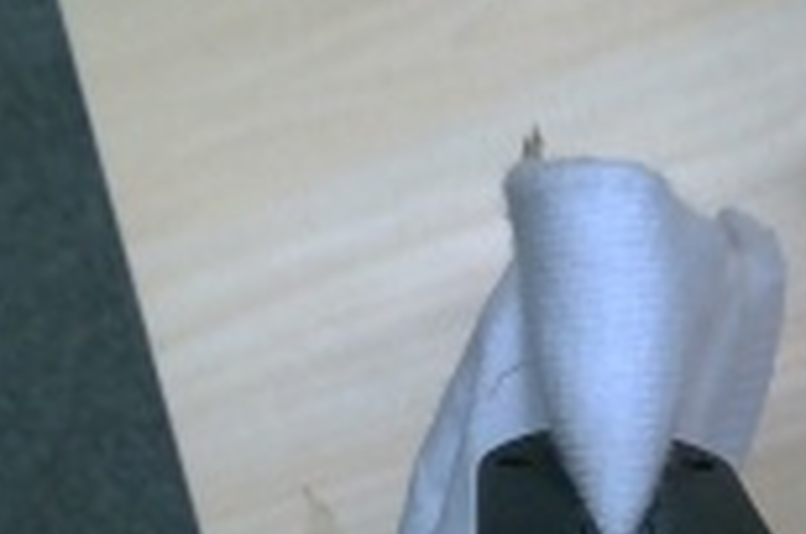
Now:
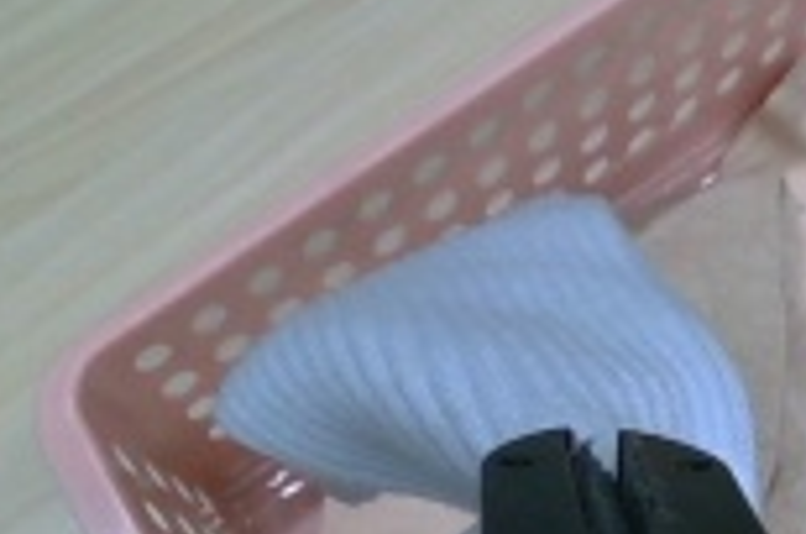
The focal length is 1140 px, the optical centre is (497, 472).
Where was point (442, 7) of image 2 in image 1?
out of view
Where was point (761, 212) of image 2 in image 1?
out of view
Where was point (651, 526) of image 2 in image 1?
on the gripper
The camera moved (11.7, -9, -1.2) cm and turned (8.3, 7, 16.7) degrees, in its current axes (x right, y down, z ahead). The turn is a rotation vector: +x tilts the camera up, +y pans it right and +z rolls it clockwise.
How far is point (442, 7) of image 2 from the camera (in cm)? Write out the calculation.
Same point in image 1: out of view, so can't triangulate
Estimated depth: about 35.0 cm
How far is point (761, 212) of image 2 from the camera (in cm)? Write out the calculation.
Same point in image 1: out of view, so can't triangulate
Estimated depth: about 29.6 cm
